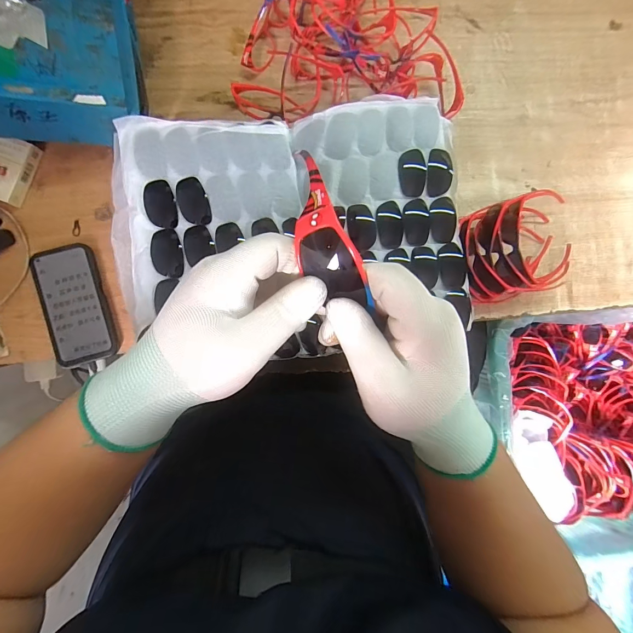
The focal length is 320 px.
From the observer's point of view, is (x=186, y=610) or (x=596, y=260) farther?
(x=596, y=260)

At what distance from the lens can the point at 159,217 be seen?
1.233ft

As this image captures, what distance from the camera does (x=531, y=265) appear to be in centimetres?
50.8

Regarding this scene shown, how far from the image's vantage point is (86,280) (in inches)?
17.92

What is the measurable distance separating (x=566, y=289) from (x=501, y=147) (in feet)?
0.841

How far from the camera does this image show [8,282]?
1.486 feet

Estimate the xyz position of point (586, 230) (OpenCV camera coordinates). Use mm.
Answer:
(446, -142, 528)

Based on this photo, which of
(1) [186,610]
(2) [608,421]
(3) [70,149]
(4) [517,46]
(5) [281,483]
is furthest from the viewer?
(2) [608,421]

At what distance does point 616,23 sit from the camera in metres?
0.539

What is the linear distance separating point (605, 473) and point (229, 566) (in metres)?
0.755

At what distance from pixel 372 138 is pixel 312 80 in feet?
0.680

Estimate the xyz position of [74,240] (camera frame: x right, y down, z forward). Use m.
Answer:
(-0.351, -0.110, 0.462)

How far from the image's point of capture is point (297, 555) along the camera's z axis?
0.248 metres

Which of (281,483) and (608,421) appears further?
(608,421)

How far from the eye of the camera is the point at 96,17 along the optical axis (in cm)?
38.4

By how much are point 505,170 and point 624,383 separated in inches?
23.22

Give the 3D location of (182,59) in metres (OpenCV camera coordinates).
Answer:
(-0.206, -0.394, 0.489)

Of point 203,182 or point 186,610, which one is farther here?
point 203,182

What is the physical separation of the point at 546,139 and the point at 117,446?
2.317ft

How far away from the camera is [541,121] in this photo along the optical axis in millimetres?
527

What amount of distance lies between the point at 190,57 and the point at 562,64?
1.983 ft

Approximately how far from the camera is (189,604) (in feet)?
0.726

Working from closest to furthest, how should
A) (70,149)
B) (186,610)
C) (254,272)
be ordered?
1. (254,272)
2. (186,610)
3. (70,149)
